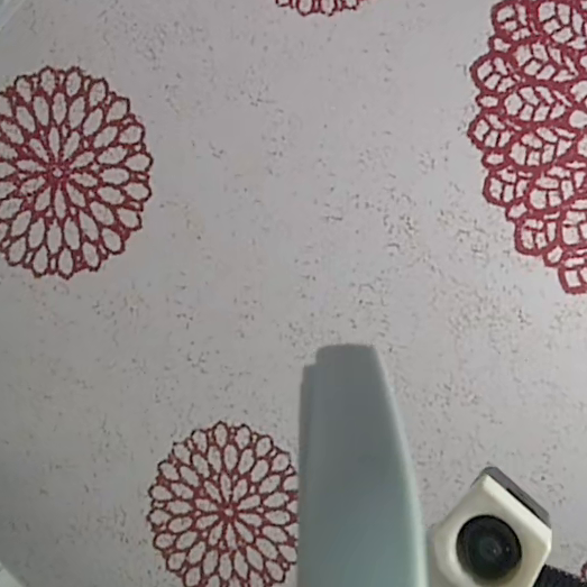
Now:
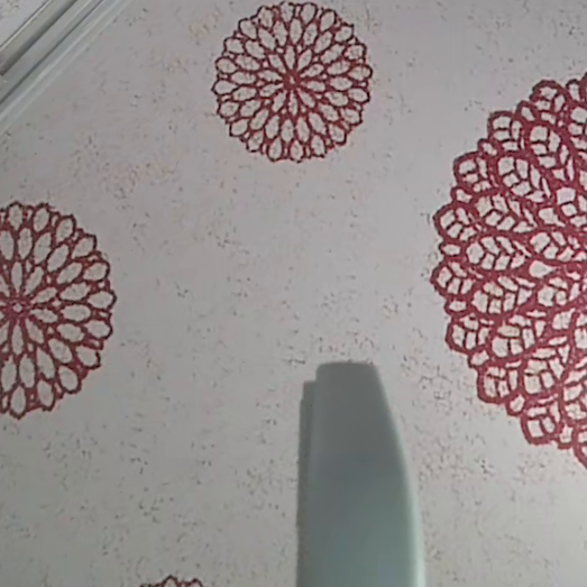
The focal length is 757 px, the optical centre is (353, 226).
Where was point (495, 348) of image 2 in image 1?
[533, 200]
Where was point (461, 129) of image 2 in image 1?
out of view
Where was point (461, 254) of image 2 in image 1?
[499, 105]
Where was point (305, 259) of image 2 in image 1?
[340, 116]
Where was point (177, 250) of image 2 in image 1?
[211, 110]
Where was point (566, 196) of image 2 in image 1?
out of view
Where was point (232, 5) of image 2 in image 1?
out of view
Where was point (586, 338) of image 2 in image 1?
out of view
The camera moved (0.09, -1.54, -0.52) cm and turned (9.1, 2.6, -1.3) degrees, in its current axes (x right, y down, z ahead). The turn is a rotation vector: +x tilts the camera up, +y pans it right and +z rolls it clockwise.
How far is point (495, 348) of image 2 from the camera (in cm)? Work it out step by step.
Same point in image 1: (533, 200)
Lens distortion: small, but non-square pixels can throw off triangulation
Depth by eye: about 75.5 cm
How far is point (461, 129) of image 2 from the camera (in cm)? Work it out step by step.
Same point in image 1: out of view, so can't triangulate
Depth by eye: about 79.0 cm
